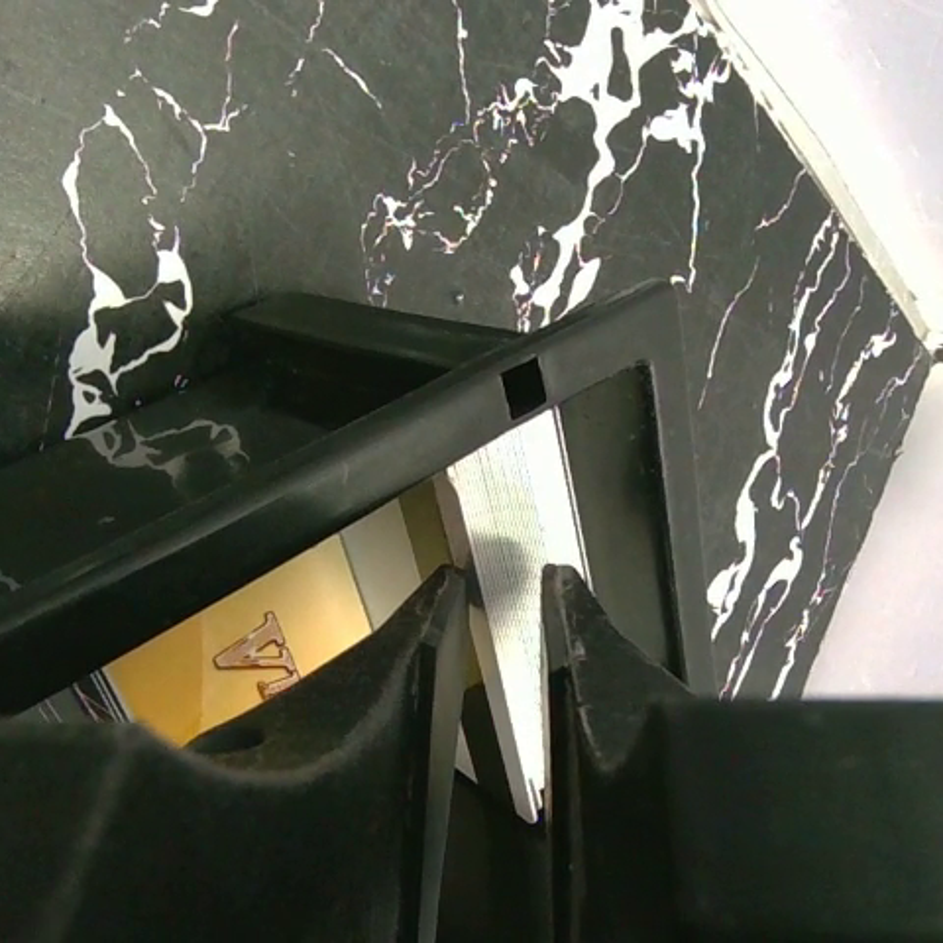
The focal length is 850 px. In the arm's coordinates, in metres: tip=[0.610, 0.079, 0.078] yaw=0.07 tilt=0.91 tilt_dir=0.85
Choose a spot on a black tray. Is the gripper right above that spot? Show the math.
Black tray: at (358, 460)
Spot straight below the gripper: (498, 580)
Offset right in the picture ≈ -0.038 m
Offset up in the picture ≈ 0.032 m
Picture right, in the arm's axes = (cos(yaw), sin(yaw)) = (cos(0.07), sin(0.07)) = (0.998, 0.070)
Picture up, in the arm's axes = (-sin(yaw), cos(yaw)) = (-0.070, 0.998)
Move = offset right * picture right + offset up * picture up = -0.038 * (0.998, 0.070) + 0.032 * (-0.070, 0.998) = (-0.040, 0.029) m
New position = tip + move = (0.610, 0.079) + (-0.040, 0.029) = (0.570, 0.108) m
Length of the move = sqrt((-0.040)^2 + 0.029^2) = 0.049 m
Lined up (within 0.02 m)? 0.049 >= 0.02, so no
